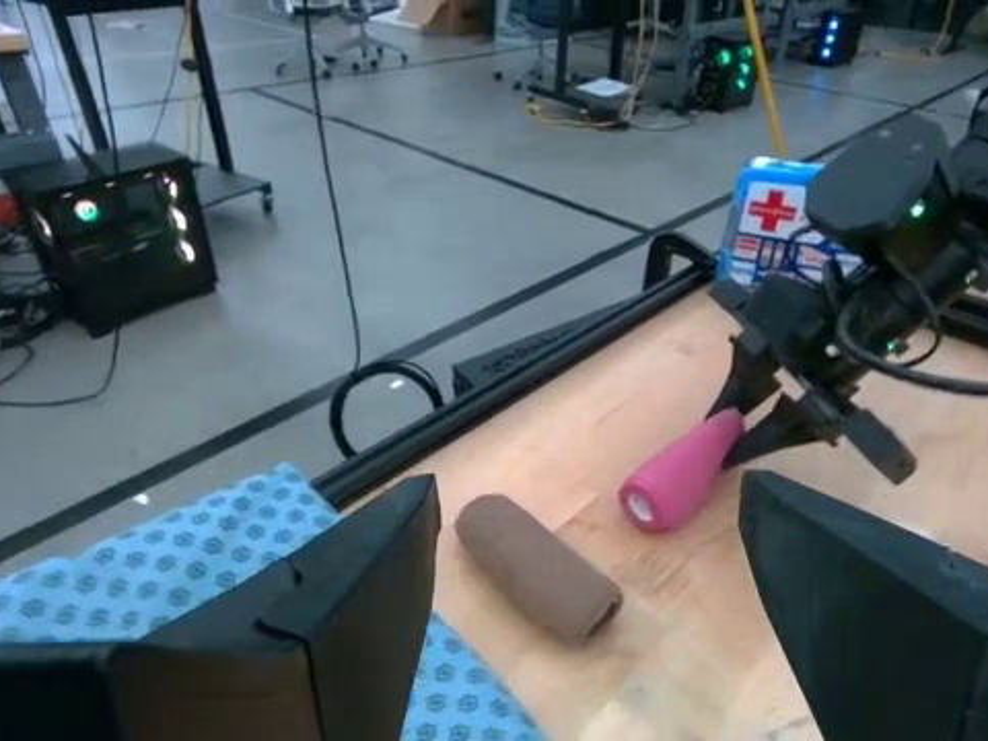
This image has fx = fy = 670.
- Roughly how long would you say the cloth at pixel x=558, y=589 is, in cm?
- ~11.0cm
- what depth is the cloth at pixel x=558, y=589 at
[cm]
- ~36.7cm
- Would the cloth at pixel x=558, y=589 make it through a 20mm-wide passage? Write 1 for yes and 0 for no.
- 0
